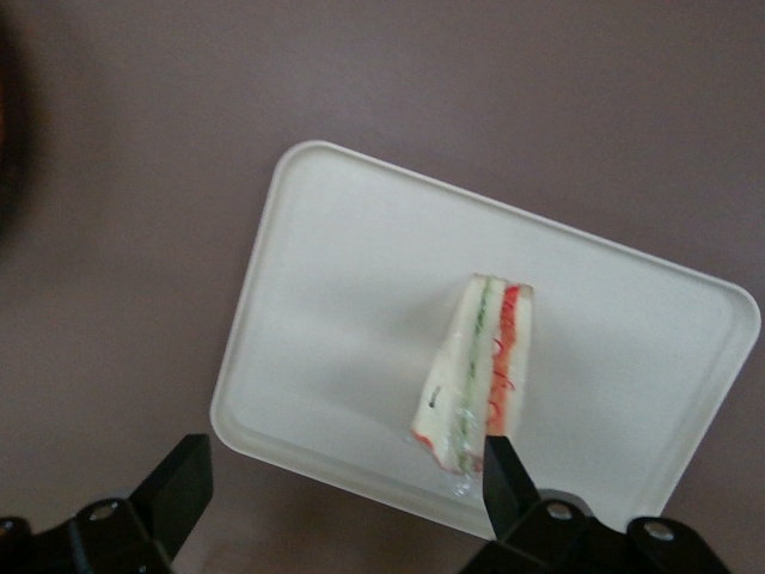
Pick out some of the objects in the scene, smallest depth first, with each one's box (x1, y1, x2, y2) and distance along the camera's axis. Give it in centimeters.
1. wrapped sandwich: [412, 275, 533, 476], 32.2 cm
2. white tray: [212, 141, 760, 538], 36.0 cm

